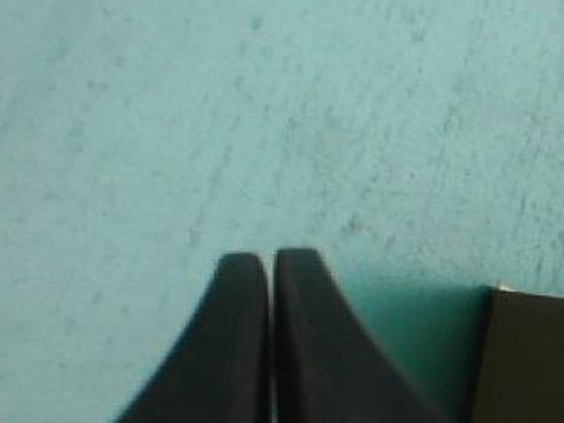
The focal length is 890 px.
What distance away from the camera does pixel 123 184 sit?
0.874ft

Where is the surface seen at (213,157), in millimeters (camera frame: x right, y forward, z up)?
(-22, 284, 17)

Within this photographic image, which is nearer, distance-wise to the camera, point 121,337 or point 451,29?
point 121,337

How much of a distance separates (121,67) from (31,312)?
7.5 cm

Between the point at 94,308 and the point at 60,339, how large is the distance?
0.50 inches

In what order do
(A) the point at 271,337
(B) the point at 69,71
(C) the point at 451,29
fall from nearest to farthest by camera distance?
1. (A) the point at 271,337
2. (B) the point at 69,71
3. (C) the point at 451,29

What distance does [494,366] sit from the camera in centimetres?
34.2

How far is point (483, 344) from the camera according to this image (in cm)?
35.2

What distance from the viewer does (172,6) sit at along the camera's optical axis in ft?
0.903

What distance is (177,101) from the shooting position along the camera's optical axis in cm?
27.6

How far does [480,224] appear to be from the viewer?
0.352m

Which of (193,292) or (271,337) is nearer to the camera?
(271,337)

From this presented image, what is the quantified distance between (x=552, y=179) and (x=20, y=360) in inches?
9.04

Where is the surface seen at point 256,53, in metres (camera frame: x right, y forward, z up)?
(-0.008, 0.293, 0.053)

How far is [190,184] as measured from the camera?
280 mm

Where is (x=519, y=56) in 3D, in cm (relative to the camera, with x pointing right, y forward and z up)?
(9.9, 36.8, 6.4)

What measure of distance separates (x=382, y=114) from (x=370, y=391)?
0.810ft

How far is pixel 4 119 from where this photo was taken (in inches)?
9.68

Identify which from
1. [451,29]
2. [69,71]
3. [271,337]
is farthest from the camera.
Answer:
[451,29]

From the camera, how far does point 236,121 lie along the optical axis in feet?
0.948

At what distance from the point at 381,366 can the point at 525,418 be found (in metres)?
0.253

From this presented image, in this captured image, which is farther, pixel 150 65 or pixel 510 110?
pixel 510 110

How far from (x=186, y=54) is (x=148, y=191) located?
45mm
